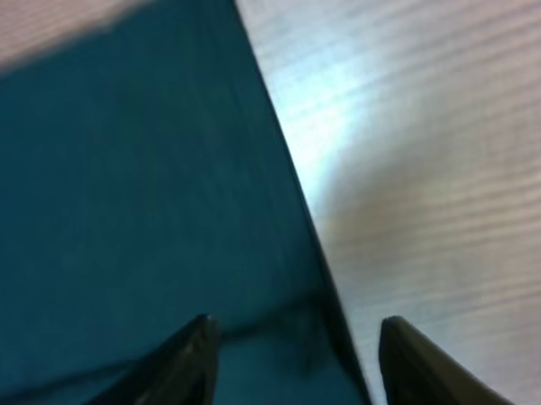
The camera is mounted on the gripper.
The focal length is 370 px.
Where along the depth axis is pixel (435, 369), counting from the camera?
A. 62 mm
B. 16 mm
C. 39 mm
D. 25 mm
A

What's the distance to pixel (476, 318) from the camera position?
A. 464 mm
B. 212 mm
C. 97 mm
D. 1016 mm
B

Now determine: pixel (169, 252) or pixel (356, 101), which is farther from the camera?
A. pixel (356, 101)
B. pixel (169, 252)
B

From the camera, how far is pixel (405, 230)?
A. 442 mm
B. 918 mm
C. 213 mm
C

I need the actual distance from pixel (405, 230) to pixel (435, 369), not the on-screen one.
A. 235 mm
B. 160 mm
B

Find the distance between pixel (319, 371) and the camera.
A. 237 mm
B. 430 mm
A

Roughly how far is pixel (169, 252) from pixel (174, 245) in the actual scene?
6 mm

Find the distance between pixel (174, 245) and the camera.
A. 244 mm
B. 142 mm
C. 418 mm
A

